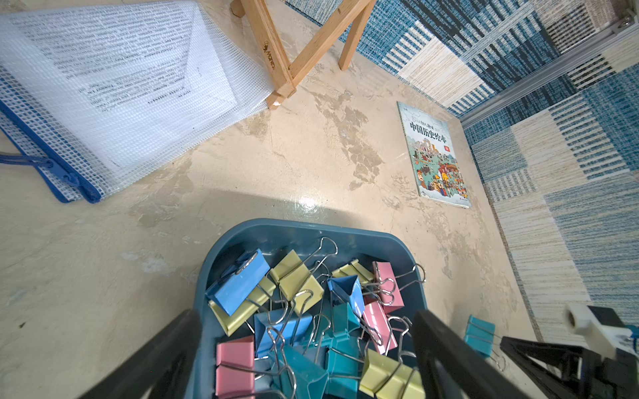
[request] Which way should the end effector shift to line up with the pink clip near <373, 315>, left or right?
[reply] right
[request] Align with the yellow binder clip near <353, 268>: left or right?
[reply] right
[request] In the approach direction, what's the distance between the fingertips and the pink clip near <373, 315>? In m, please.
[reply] approx. 0.100 meters
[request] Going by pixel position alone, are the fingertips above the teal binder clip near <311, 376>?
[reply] yes
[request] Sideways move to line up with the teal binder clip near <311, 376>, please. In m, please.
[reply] right by 0.002 meters
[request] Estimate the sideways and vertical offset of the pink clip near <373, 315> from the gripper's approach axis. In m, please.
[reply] right by 0.071 meters; down by 0.135 meters
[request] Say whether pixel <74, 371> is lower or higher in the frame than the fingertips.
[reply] lower
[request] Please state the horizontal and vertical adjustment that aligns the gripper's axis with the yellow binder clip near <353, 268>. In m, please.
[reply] right by 0.056 meters; down by 0.116 meters
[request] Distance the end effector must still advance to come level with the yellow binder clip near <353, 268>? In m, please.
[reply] approx. 0.147 meters
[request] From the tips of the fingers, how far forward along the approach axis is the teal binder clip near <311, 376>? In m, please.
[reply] approx. 0.032 meters
